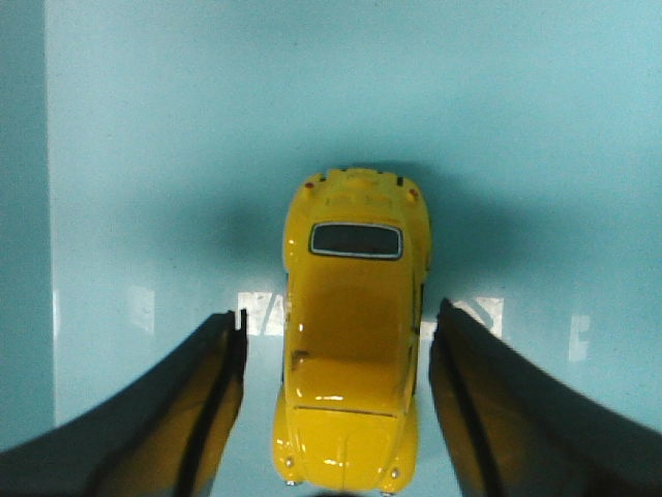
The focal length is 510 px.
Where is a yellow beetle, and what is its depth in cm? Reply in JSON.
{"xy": [357, 243], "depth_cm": 14.4}
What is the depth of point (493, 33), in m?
0.169
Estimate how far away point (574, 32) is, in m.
0.167
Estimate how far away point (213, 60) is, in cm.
17.7
